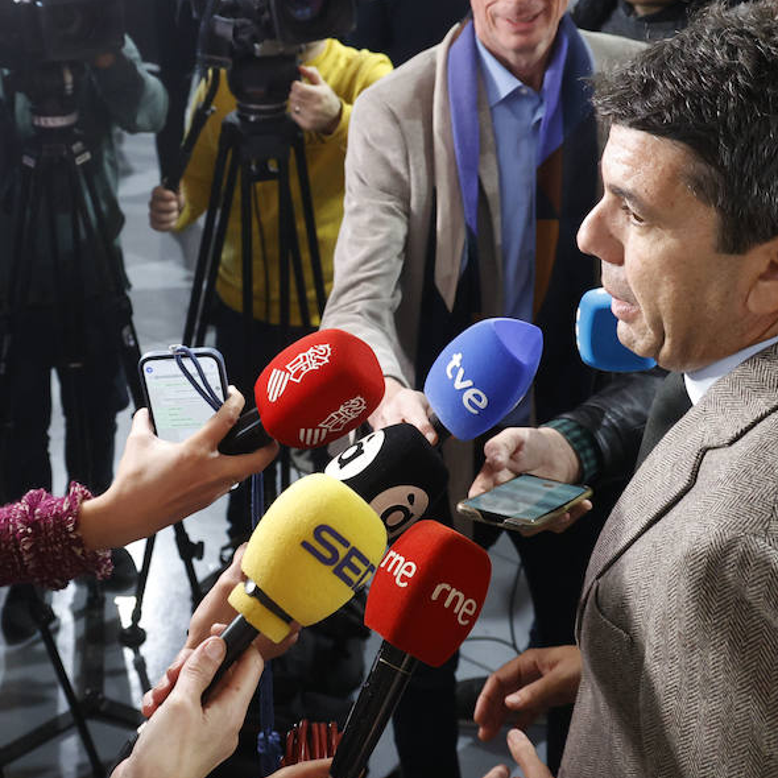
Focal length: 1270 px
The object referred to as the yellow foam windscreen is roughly 11.2 centimeters long.
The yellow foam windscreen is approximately 7.8 centimeters in width.
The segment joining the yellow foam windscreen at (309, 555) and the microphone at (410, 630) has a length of 8.7 centimeters.
